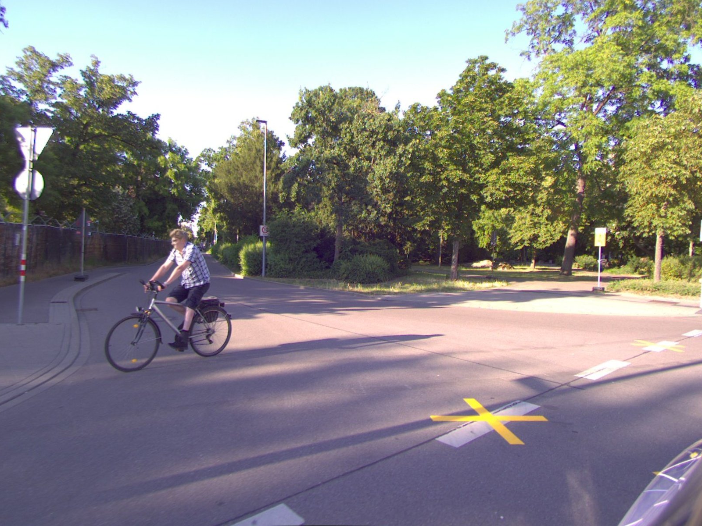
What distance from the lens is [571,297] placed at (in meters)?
16.9

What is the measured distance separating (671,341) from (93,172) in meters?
29.5

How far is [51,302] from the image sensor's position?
10.8m

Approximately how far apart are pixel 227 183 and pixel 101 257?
10983mm

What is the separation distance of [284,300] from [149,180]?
5154cm

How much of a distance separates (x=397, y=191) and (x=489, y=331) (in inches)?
881

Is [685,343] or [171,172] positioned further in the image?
[171,172]

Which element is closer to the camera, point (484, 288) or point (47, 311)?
point (47, 311)

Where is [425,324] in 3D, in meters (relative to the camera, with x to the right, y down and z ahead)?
(1.60, 1.28, 9.57)

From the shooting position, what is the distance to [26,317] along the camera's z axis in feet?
28.6

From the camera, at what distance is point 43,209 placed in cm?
2461

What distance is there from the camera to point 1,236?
14.6 metres

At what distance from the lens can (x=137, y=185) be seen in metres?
55.9

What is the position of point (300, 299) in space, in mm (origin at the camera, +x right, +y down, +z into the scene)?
(-1630, 1128, 13939)

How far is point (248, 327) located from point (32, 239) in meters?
14.5

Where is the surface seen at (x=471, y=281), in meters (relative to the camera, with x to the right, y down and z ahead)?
(6.35, 0.93, 23.60)

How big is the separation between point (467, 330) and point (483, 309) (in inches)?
179

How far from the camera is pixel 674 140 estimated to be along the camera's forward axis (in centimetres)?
2076

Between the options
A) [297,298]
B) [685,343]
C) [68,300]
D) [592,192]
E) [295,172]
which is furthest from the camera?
[592,192]

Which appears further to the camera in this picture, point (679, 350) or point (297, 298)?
point (297, 298)

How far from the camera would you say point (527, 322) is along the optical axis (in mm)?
10347

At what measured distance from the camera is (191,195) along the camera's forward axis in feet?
198

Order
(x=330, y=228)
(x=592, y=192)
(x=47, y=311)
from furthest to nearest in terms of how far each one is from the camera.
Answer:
(x=592, y=192), (x=330, y=228), (x=47, y=311)
